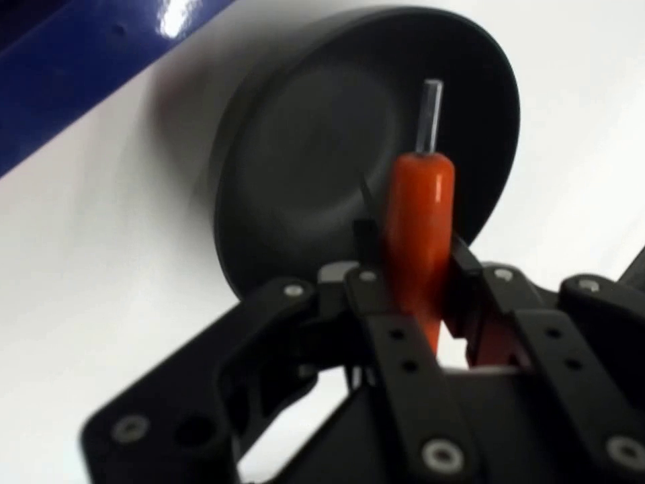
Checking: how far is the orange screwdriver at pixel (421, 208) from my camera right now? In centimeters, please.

13.6 cm, roughly.

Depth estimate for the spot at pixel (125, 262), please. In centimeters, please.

It's about 27.2 cm away.

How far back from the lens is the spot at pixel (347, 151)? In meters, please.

Approximately 0.303 m.

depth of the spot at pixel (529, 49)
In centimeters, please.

34.9 cm, roughly.

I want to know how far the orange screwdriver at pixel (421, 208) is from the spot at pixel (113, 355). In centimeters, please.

Approximately 23.4 cm.

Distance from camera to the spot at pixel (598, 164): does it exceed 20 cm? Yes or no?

yes

